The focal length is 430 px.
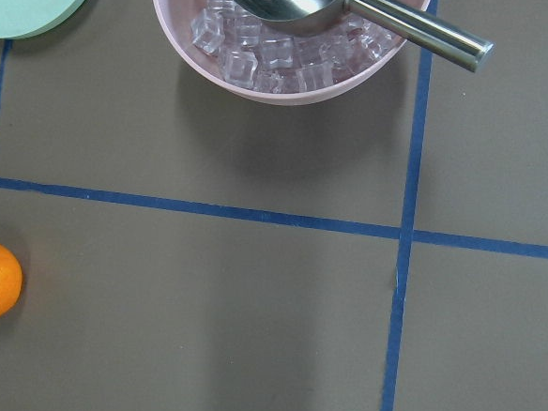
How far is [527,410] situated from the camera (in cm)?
34.7

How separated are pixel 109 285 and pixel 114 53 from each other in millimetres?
221

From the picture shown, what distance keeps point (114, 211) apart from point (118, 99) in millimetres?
106

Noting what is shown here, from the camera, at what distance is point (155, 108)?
15.93 inches

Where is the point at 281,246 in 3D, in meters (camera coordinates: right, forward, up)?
(0.006, 0.380, -0.036)

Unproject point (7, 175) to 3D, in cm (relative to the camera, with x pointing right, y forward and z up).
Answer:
(-25.9, 41.8, 3.0)

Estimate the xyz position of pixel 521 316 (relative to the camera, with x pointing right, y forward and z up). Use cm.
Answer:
(20.0, 35.3, -9.0)

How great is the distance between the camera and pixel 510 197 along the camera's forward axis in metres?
0.360

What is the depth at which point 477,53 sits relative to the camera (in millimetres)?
248

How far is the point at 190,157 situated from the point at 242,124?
0.056 meters

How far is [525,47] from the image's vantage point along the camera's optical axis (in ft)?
1.208

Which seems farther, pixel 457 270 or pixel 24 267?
pixel 24 267

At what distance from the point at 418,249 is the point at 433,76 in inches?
5.91

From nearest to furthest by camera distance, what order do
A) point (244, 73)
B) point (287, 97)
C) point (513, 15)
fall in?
point (287, 97)
point (244, 73)
point (513, 15)

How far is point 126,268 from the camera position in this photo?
396mm

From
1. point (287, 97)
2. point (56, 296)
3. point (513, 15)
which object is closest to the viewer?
point (287, 97)

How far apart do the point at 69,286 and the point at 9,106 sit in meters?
0.188

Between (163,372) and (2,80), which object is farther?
(2,80)

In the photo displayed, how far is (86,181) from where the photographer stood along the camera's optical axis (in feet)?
1.337

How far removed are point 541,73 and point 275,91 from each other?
22.9cm

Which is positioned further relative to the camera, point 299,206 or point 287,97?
point 299,206

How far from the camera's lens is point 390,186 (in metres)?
0.373

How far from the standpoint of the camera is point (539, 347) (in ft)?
1.147
